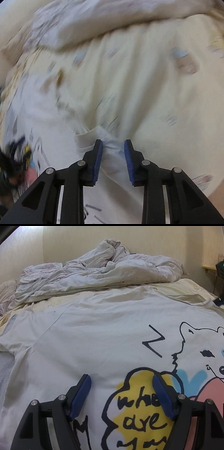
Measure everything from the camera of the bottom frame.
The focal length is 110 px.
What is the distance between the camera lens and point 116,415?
84 millimetres

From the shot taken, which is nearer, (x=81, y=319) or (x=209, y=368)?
(x=209, y=368)

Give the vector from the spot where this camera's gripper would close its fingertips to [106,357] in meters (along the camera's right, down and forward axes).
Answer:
(-0.018, -0.018, 0.006)

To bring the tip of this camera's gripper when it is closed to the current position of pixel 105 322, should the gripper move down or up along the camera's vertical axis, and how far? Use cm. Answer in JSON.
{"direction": "up", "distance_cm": 7.0}

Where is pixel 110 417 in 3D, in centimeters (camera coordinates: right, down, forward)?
(-0.4, 7.8, 8.2)

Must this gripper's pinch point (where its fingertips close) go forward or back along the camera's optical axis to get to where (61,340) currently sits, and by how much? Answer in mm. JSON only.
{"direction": "forward", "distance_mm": 37}

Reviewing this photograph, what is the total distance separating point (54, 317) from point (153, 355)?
9.19 inches

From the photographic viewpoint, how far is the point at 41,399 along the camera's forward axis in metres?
0.09

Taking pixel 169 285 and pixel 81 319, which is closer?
pixel 81 319

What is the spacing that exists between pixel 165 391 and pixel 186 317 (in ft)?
0.60

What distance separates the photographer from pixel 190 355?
121 mm

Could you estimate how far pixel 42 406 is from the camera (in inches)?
2.38

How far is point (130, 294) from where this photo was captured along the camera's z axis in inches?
10.53

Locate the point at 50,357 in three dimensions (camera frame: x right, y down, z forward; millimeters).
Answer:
(-95, 28, 142)

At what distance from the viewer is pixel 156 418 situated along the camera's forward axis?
75 mm

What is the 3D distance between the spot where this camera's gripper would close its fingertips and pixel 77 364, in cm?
5.8

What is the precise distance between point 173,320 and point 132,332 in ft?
0.30

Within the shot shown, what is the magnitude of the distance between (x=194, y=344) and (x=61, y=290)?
0.50 m

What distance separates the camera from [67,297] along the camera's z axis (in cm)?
36.8

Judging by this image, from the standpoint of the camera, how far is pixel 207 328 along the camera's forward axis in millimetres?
156

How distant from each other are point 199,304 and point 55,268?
3.088 feet

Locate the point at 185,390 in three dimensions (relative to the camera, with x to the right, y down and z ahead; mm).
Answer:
(85, 61, 90)

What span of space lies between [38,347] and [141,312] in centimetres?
21.0

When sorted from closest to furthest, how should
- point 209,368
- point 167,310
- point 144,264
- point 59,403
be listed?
point 59,403, point 209,368, point 167,310, point 144,264

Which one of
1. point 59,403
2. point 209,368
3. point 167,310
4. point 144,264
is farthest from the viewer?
point 144,264

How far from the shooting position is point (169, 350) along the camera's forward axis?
5.28 inches

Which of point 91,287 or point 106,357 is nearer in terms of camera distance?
point 106,357
